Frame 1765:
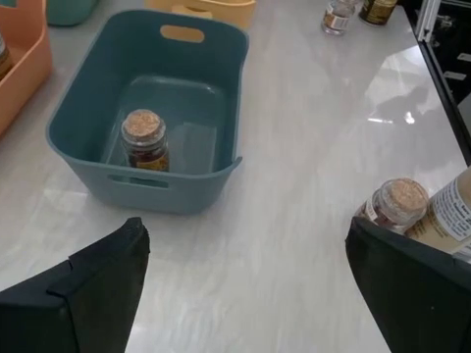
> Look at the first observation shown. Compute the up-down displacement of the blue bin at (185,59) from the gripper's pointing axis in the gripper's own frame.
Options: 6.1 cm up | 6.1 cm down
6.1 cm up
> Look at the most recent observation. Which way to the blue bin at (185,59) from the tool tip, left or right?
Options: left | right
left
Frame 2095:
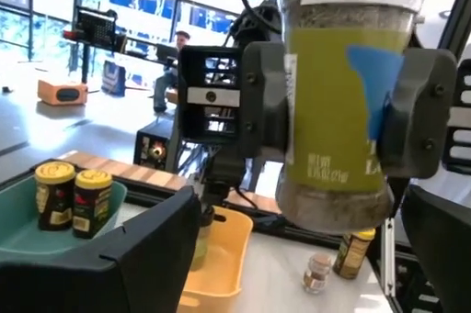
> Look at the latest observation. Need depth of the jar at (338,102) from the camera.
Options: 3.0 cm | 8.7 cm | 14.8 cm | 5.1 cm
8.7 cm
